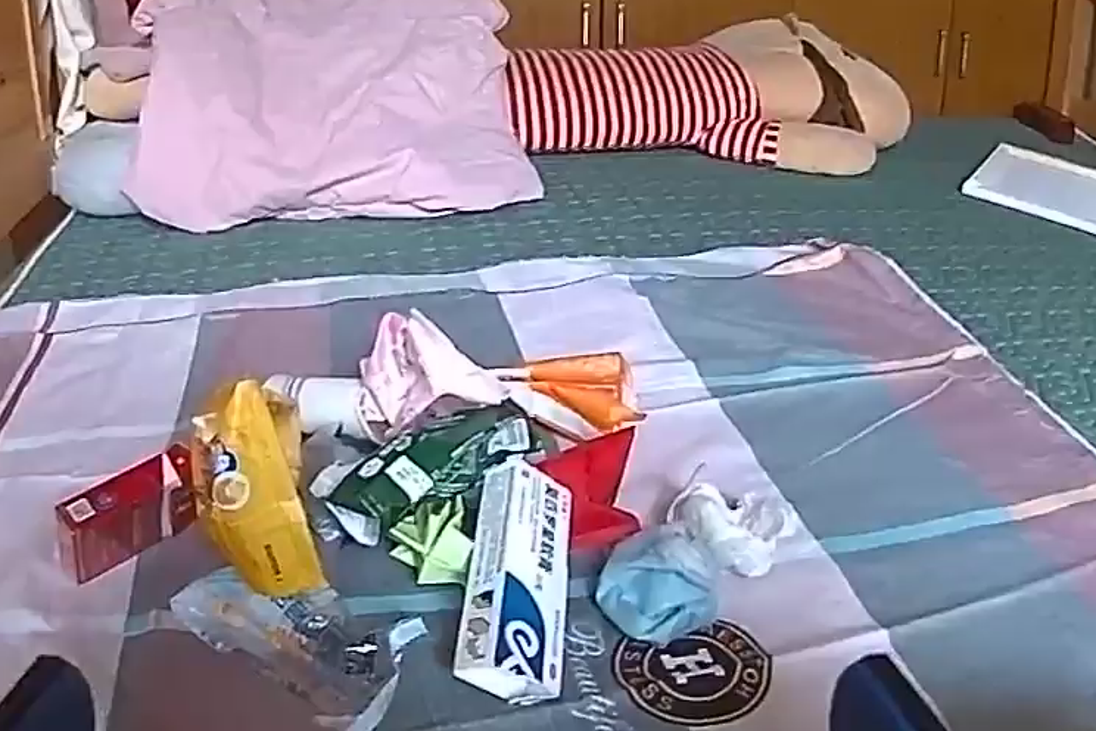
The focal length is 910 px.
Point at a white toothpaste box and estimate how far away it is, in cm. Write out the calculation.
Pixel: (514, 585)
Edges: (468, 576), (568, 586)
Size in pixels = sqrt((568 - 468)**2 + (586 - 576)**2) = 100 px
Real size ~ 5.2 cm
Depth = focal length * real size / size in pixels = 910 * 5.2 / 100 = 47.3 cm
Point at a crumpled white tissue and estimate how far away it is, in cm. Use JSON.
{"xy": [732, 526], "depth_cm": 47.7}
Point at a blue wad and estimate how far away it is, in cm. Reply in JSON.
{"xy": [654, 585], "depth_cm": 44.7}
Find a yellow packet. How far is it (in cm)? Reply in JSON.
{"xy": [261, 504], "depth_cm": 43.5}
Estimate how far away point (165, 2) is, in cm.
106.9
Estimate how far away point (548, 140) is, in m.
1.208
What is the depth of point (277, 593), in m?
0.454
